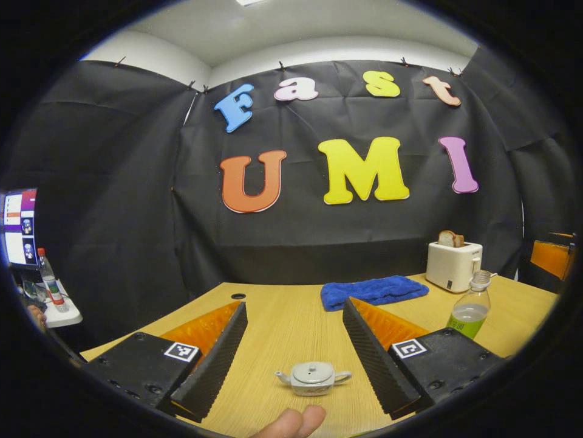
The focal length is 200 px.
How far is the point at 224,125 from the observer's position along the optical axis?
0.855 m

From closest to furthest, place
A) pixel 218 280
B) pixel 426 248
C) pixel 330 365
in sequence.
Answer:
pixel 330 365 < pixel 426 248 < pixel 218 280

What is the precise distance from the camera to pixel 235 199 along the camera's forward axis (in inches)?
30.47

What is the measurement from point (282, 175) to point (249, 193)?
0.501ft

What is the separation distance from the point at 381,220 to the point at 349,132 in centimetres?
42.3

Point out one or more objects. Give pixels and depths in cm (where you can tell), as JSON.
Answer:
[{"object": "white toaster", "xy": [453, 265], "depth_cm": 39.2}, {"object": "clear water bottle", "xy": [468, 307]}, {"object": "small pale teapot", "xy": [312, 376]}, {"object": "wooden table", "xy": [280, 328], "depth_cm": 38.0}, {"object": "red-capped bottle", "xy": [50, 286]}, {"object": "blue cloth", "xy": [375, 289], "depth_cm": 48.7}]

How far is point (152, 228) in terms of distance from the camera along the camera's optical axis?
2.249 ft

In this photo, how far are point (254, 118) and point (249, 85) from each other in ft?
1.088

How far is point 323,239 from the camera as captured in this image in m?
0.680

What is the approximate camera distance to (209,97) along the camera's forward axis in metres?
0.913

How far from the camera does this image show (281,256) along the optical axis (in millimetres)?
706

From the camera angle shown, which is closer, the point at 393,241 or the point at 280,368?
the point at 280,368

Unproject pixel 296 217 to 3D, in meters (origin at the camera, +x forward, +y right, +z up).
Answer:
(0.711, 0.017, 0.006)

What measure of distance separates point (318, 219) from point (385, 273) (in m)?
0.343

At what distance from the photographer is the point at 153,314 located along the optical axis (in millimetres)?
582

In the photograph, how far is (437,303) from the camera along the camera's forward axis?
36.0cm

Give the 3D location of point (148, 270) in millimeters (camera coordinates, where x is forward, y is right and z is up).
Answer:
(628, -603, -241)

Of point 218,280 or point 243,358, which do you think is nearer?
point 243,358
